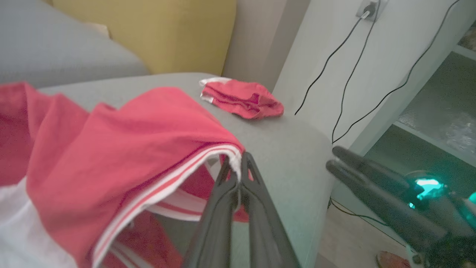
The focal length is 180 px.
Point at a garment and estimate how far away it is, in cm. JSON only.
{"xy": [243, 98], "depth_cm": 36.3}
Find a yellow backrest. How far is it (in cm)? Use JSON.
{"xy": [174, 31], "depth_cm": 57.8}
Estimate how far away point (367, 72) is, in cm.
74.0
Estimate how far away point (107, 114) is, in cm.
13.3
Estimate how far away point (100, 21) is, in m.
0.75
